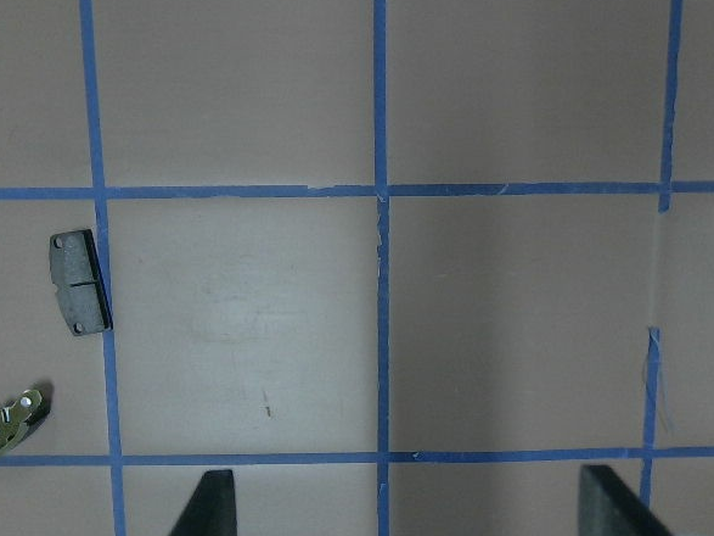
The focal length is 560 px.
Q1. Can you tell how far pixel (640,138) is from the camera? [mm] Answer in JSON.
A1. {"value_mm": 476}

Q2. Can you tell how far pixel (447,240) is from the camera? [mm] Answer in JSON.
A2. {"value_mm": 485}

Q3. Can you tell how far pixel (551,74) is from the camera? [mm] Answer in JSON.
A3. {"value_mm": 469}

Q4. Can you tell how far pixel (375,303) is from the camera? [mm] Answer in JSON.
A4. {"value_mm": 491}

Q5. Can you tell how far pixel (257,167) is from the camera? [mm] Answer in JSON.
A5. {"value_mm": 477}

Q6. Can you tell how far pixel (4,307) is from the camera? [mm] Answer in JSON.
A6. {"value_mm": 489}

